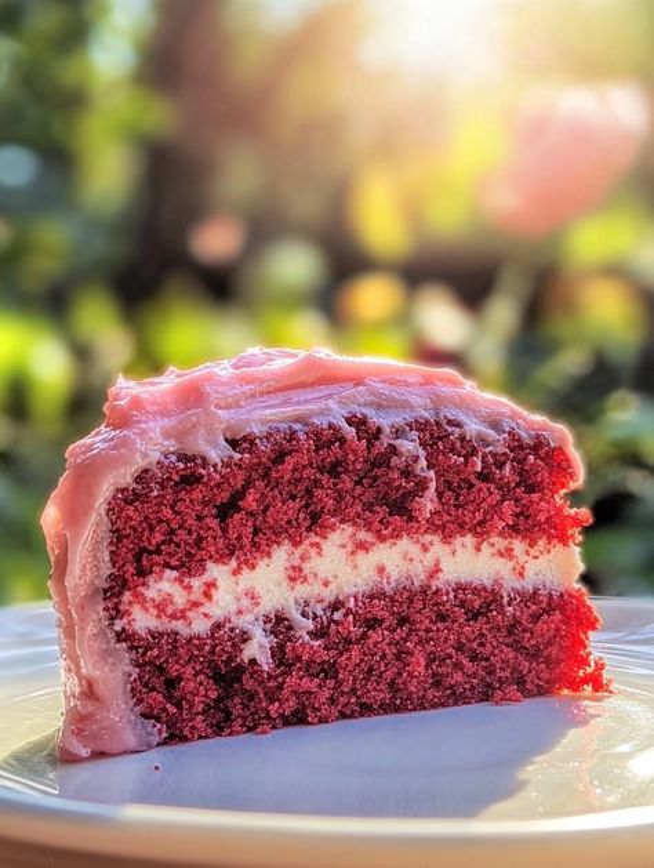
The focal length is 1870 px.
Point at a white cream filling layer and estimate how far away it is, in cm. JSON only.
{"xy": [333, 578], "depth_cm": 38.8}
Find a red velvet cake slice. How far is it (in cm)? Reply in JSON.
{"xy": [312, 552], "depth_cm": 38.4}
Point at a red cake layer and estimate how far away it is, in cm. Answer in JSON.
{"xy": [371, 657], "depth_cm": 39.1}
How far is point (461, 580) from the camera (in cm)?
40.0
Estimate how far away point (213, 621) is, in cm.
37.6
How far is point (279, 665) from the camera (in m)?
0.382
